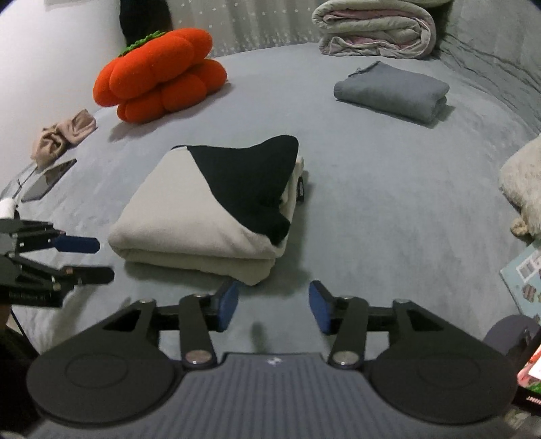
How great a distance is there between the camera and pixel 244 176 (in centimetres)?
22.7

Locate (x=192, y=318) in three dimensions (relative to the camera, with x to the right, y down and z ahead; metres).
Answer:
(-0.026, 0.031, 0.075)

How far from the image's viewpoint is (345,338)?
64mm

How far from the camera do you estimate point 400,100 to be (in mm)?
348

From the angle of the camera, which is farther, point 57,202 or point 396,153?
point 57,202

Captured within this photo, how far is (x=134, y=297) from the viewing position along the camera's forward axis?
0.212m

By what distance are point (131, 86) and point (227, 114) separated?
27.0 cm

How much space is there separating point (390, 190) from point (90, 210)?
1.473ft

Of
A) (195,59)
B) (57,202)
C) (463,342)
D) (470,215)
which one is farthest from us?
(195,59)

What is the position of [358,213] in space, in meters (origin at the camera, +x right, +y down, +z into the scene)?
(0.084, -0.010, 0.237)

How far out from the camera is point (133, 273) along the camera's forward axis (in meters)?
0.234

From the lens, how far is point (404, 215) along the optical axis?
0.225m

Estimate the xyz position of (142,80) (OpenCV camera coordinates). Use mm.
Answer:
(-315, -348, 476)

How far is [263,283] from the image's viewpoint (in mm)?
202

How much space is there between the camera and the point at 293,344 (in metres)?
0.161

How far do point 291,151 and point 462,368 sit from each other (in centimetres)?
23.3

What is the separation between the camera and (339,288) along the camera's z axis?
7.36 inches

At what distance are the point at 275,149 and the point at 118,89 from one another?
510 millimetres

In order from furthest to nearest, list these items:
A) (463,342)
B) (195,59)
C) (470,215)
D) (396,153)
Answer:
(195,59)
(396,153)
(470,215)
(463,342)

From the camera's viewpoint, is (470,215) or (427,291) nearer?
(427,291)

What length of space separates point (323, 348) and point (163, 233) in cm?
15.2

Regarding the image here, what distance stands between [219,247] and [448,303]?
184mm

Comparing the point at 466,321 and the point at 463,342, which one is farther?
the point at 466,321
